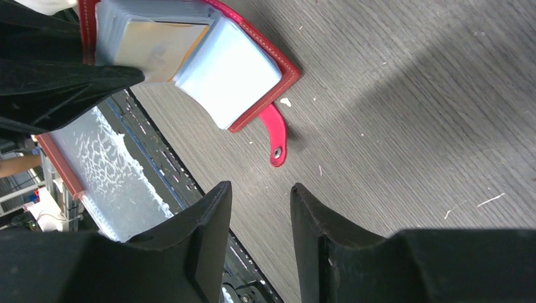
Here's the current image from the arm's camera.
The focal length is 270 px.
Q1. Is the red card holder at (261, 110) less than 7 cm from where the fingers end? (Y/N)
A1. N.

